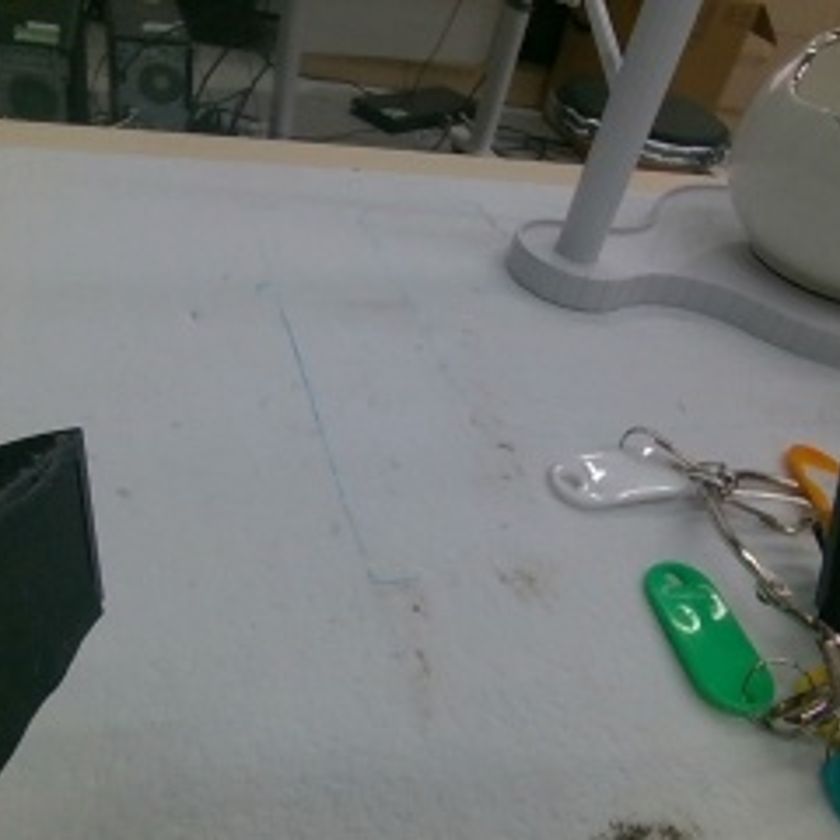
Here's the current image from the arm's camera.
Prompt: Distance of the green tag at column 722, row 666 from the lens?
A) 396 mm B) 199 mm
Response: B) 199 mm

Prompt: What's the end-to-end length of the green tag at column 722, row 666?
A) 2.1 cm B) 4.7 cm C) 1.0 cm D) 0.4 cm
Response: B) 4.7 cm

